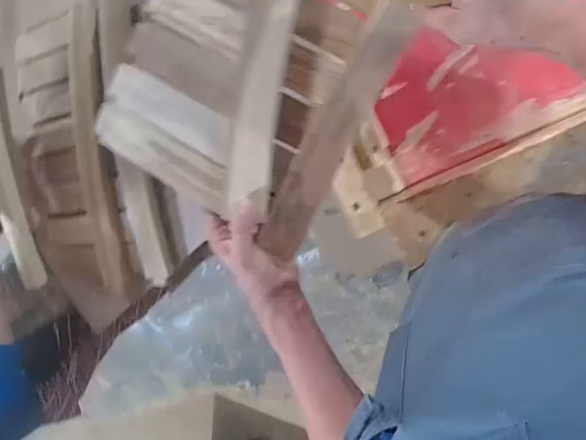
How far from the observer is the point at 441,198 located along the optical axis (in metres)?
0.558

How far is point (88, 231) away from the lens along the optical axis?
2.212 ft

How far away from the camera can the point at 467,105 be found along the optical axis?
22.10 inches

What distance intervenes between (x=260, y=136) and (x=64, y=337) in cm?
82.9

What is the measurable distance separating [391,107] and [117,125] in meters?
0.358

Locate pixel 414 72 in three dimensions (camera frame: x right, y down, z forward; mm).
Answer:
(158, -199, 573)

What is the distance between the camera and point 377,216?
2.004 ft

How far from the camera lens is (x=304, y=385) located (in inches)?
18.76

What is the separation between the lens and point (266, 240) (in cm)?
48.9

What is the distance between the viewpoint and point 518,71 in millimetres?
535

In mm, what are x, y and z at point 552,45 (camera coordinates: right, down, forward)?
(169, -121, 253)

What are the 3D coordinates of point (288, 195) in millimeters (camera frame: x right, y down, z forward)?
(-5, -26, 476)

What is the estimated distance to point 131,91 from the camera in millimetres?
458

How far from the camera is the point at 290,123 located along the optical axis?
457 millimetres

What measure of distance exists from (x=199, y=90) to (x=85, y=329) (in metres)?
0.865
